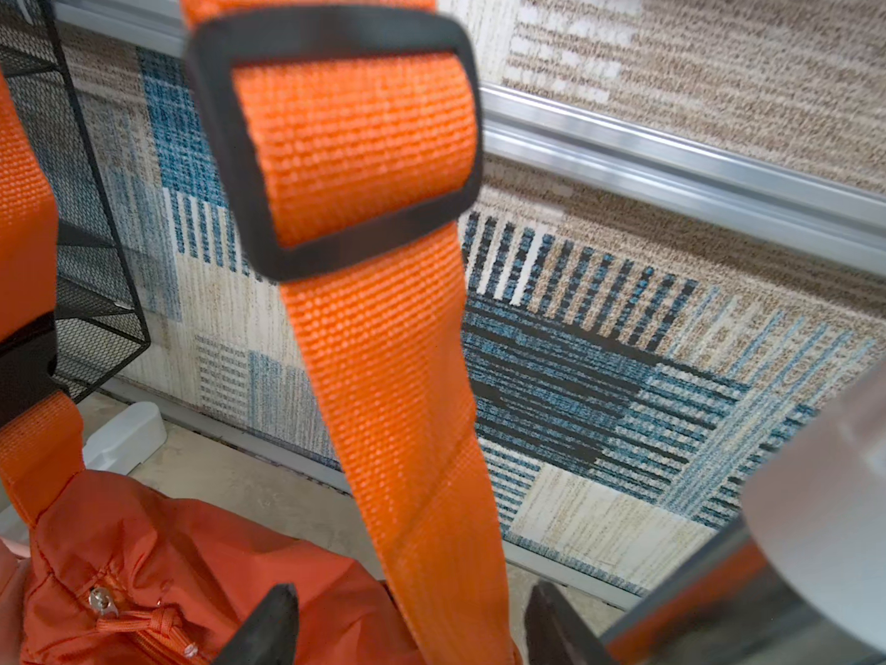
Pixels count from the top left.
### Which way is the orange bag at 154,570, left or right of the gripper jaws?
The answer is left.

### Is the black buckle at 292,32 on the left or right of the gripper as seen in the photo?
Confirmed: left.

### What distance along the pointing axis separates the jaws from the orange bag at 154,570?
Approx. 104 millimetres.

### How far is the strap at 363,134 laterally from where the fingertips are?
Best guess: 7 millimetres left.

